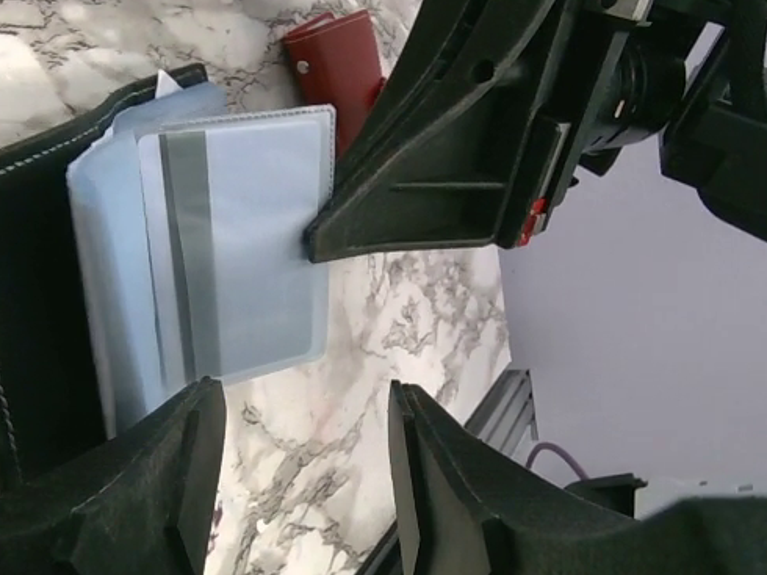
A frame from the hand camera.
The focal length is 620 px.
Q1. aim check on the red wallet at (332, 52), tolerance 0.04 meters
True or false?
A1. True.

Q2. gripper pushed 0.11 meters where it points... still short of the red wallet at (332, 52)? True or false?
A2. True.

